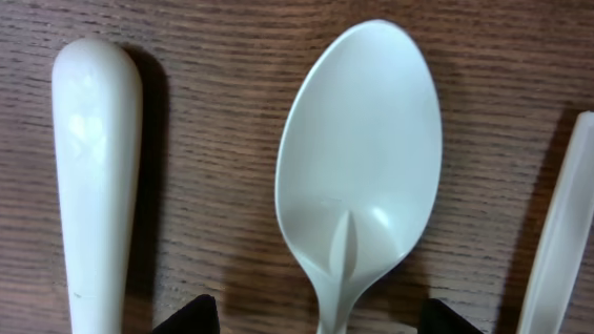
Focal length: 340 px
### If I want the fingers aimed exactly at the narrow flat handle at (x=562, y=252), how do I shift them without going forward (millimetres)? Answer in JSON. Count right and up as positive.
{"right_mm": 64, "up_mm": 20}

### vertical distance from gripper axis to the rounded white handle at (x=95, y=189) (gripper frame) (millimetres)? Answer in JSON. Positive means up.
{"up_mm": 36}

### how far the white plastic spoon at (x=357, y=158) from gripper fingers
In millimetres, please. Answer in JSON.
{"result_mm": 45}

